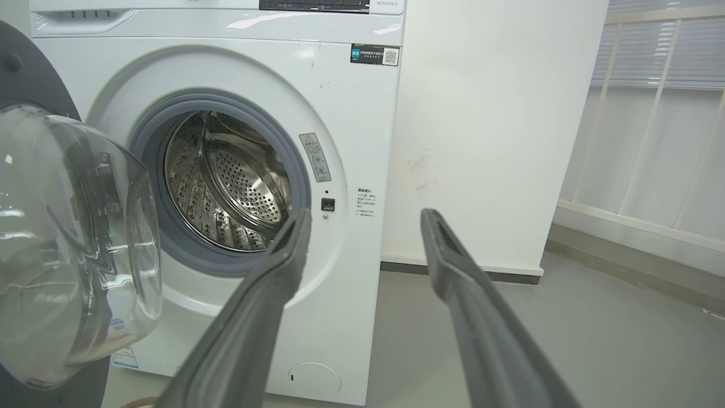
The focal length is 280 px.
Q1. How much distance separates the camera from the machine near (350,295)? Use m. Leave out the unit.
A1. 0.515

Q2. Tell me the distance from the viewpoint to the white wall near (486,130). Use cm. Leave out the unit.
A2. 97.6

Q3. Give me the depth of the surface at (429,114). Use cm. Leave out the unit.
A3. 97.6

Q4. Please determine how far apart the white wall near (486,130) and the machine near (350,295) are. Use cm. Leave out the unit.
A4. 77.5

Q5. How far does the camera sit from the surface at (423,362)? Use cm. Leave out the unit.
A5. 76.4

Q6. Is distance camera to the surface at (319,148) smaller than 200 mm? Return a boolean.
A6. False

